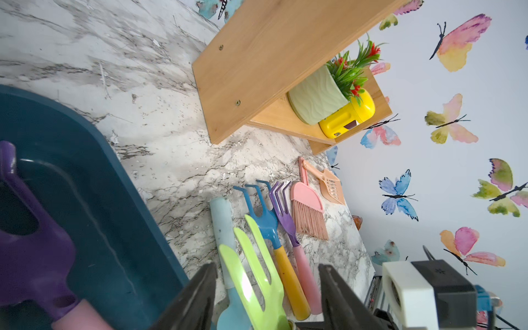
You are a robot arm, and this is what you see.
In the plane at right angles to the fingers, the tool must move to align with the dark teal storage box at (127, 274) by 0.123 m to the left and 0.064 m down.
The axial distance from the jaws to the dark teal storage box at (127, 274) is 0.044 m.
